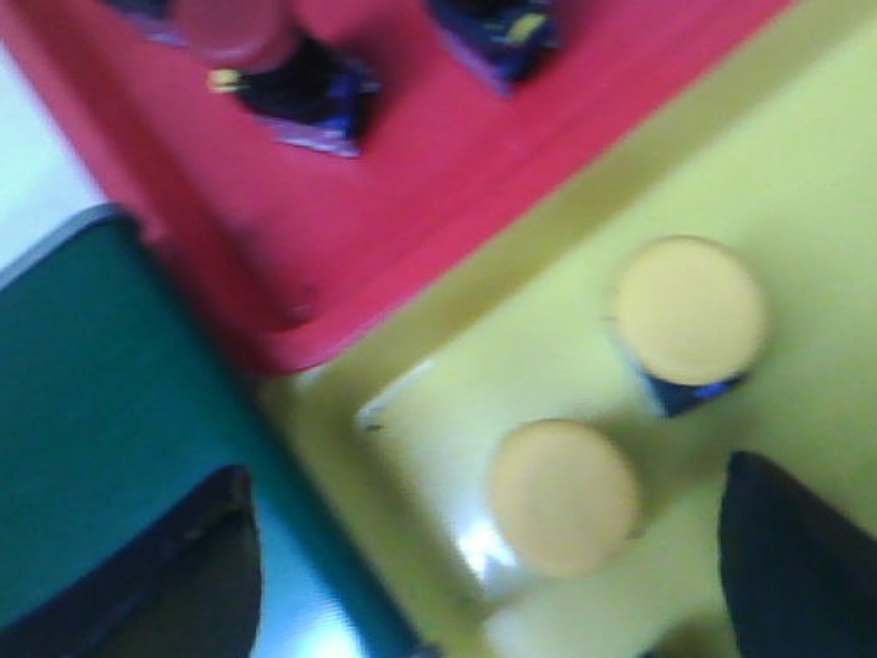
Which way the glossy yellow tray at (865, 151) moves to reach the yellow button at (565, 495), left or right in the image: left.
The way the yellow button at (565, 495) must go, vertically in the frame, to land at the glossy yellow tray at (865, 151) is up.
